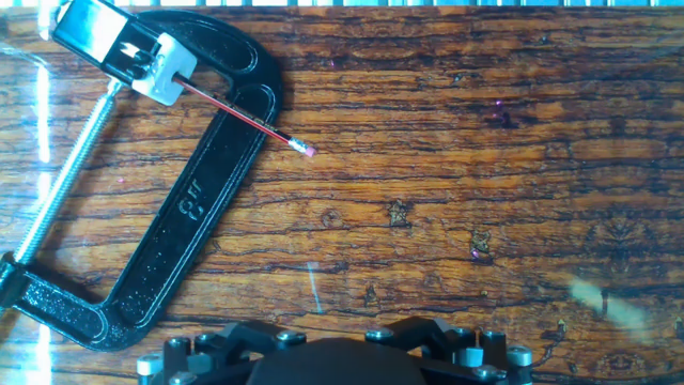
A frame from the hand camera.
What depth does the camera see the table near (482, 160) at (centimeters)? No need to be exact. It's about 42 cm away.
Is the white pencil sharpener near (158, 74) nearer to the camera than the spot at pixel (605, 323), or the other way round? It's the white pencil sharpener near (158, 74).
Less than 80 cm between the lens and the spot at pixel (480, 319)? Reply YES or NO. YES
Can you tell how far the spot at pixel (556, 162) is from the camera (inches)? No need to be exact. That's 17 in.
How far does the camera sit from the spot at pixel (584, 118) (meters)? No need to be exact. That's 0.43 m.
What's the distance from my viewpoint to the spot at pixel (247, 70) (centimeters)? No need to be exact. Looks like 41 cm.
